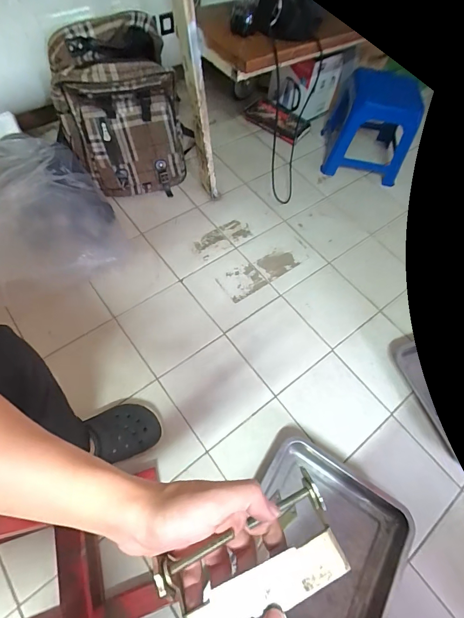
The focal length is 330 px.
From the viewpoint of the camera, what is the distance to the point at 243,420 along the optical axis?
28.99 inches

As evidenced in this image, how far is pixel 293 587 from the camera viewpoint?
0.793 ft

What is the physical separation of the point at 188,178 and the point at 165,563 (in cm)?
100.0

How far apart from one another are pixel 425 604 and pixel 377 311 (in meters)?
0.599

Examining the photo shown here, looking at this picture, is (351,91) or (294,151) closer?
(351,91)

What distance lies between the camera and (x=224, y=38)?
72.8 cm

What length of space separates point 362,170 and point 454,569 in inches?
41.41

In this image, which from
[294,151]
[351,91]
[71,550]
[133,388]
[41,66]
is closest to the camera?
[71,550]

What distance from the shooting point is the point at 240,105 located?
123.9cm

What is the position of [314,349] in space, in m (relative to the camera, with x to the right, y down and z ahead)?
(0.204, 0.101, 0.820)

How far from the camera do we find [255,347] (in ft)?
2.716

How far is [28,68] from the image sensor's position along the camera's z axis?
0.865m

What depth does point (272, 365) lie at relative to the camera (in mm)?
807

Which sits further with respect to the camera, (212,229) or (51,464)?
(212,229)

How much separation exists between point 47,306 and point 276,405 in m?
0.599

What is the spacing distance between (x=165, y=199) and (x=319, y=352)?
63.9 cm

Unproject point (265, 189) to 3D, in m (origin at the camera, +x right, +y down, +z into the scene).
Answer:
(0.106, -0.382, 1.050)

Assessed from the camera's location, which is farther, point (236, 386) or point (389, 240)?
point (389, 240)

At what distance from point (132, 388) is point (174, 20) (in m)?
0.980

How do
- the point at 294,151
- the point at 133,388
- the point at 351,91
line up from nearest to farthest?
1. the point at 133,388
2. the point at 351,91
3. the point at 294,151

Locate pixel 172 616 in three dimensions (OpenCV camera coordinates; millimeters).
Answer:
(-103, 537, 577)

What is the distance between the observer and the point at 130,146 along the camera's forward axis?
89.4 cm

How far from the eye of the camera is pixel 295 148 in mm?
1100
